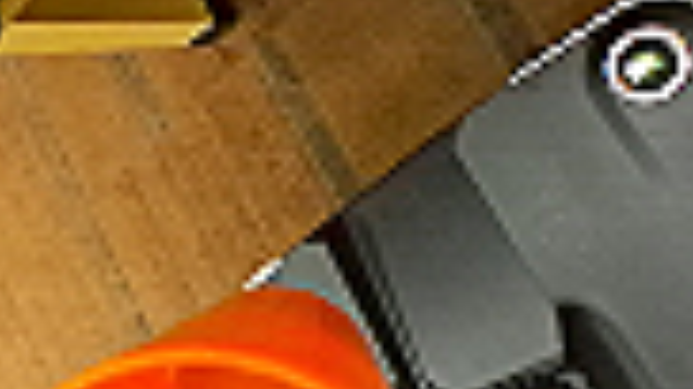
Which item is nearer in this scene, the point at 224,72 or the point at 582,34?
the point at 582,34

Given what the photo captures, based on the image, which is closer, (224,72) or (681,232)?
(681,232)

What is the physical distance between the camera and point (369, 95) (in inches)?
39.18

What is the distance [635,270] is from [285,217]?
25.90 inches

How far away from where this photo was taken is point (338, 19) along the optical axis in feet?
3.263

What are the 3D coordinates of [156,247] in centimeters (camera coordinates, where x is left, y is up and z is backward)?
(37.6, -10.5, -133.5)

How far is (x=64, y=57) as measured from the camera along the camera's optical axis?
1.334 m

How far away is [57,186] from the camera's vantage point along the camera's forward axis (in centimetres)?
145.9

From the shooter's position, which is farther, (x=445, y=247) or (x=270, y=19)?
(x=270, y=19)

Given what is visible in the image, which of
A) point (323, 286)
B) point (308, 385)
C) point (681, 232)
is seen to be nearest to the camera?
point (308, 385)

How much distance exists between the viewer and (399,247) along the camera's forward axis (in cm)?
74.0

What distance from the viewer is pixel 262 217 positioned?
1.157m

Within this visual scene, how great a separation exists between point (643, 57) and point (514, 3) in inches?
14.14

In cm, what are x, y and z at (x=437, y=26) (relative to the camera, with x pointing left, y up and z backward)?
(-11.9, 22.1, -92.1)

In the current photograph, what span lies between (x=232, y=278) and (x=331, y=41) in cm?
47.2

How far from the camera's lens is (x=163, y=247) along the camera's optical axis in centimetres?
132.0

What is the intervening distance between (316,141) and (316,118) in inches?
1.40

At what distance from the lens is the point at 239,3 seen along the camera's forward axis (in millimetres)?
1079

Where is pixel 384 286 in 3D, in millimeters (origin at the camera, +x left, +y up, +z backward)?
(-41, -99, -750)

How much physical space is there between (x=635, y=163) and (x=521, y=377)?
0.228 metres

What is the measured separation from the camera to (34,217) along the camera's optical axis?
5.041ft

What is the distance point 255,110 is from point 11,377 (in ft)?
3.878

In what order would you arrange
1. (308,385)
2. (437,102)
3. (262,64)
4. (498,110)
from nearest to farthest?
1. (308,385)
2. (498,110)
3. (437,102)
4. (262,64)
